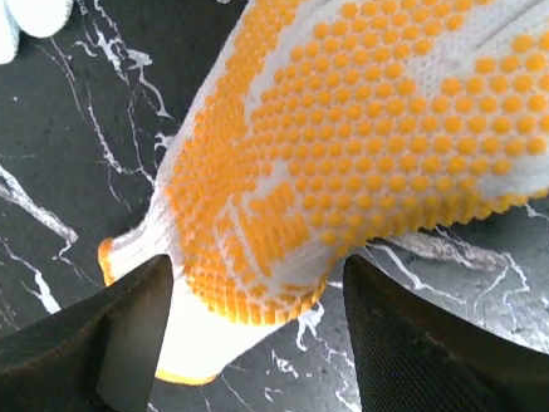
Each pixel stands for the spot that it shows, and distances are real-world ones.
The distance from the point at (x=150, y=268) to the point at (x=273, y=64) is 6 centimeters.
The point at (x=450, y=390) appears at a camera distance of 7 centimeters.
From the camera's viewpoint, the farther of the point at (x=364, y=83) and the point at (x=243, y=156) is the point at (x=243, y=156).
The distance separating the point at (x=243, y=156) and the point at (x=364, y=83) is roughly 4 centimeters.
The photo places the point at (x=196, y=210) at a depth of 14 centimeters.
